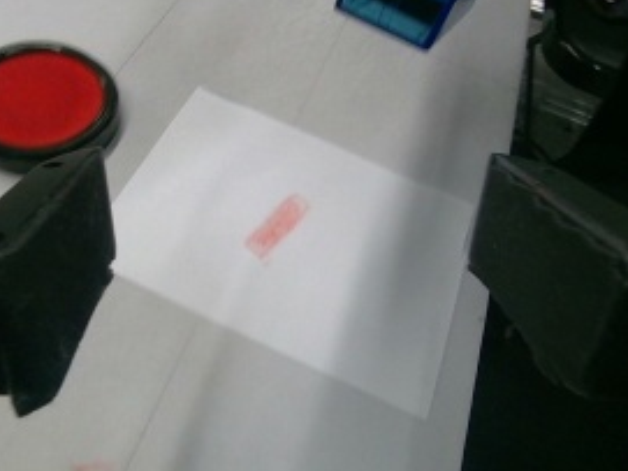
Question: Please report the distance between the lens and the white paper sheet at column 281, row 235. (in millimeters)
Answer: Close to 217 mm.

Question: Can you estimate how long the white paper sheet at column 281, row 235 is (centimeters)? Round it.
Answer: 15 cm end to end.

